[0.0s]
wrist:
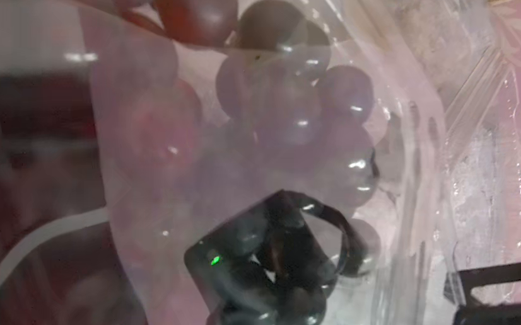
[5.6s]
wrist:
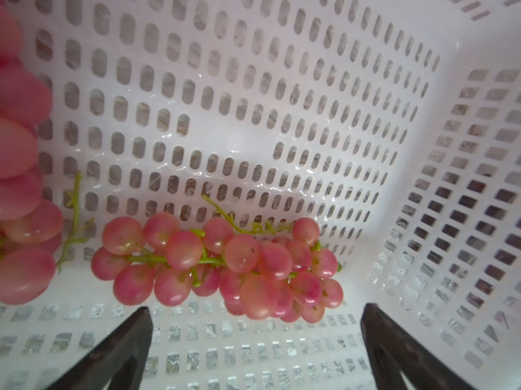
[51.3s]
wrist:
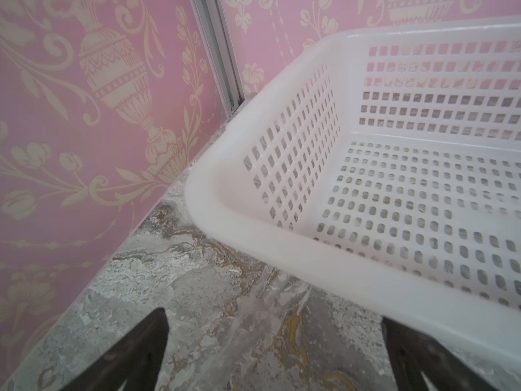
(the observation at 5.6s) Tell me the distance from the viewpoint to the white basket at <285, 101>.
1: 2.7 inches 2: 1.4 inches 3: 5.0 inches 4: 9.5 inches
3: 5.0 inches
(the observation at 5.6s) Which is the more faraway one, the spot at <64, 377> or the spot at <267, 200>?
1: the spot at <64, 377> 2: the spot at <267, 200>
2: the spot at <267, 200>
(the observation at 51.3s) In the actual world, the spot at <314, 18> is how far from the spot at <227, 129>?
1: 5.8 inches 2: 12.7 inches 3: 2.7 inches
2: 12.7 inches
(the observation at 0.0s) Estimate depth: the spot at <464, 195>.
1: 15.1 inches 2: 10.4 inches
1: 15.1 inches
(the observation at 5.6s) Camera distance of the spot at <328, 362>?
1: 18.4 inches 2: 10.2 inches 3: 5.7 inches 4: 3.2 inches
3: 5.7 inches
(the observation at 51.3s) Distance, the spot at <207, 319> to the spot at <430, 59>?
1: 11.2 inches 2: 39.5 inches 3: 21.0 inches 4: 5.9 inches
1: 11.2 inches
